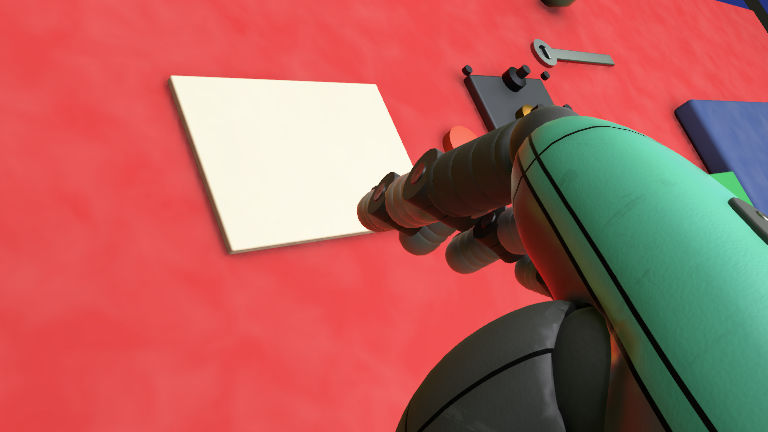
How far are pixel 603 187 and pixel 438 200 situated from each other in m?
0.068

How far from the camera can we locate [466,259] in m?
0.227

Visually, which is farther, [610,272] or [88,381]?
[88,381]

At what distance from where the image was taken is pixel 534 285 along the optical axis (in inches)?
8.43

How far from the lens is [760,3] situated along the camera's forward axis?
2.477 meters

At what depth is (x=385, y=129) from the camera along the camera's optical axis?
2.022 feet

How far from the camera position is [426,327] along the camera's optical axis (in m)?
0.545

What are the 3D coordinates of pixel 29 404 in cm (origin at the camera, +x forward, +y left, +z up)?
(35.9, 17.9, -9.5)

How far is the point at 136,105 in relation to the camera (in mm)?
484

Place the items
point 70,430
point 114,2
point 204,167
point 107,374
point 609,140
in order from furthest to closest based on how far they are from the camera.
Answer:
point 114,2 > point 204,167 > point 107,374 > point 70,430 > point 609,140

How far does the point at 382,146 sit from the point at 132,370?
288mm

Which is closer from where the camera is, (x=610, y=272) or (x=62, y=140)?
(x=610, y=272)

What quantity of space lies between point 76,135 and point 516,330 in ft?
1.347

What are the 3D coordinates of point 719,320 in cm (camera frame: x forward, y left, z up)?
(8.3, -3.9, -1.2)

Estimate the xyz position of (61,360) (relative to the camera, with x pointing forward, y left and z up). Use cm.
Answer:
(37.8, 17.2, -7.7)

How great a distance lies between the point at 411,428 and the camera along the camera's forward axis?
11.0 centimetres

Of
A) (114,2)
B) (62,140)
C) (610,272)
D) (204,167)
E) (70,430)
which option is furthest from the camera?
(114,2)

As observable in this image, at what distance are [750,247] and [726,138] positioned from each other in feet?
3.376

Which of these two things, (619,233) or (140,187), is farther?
(140,187)

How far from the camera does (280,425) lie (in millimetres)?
434

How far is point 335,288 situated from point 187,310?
0.115m

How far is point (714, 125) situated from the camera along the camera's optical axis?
3.321 ft

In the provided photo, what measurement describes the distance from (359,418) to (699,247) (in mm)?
403
